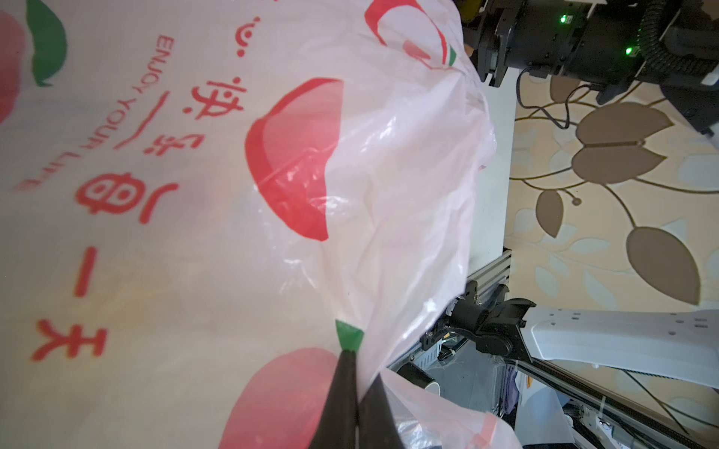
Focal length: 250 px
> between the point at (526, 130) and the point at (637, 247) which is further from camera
The point at (526, 130).
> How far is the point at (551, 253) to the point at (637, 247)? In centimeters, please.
14.9 centimeters.
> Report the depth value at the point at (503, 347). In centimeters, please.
40.1 centimeters.
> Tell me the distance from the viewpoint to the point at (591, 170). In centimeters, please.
56.2 centimeters.
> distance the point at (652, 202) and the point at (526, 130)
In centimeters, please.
28.2 centimeters.
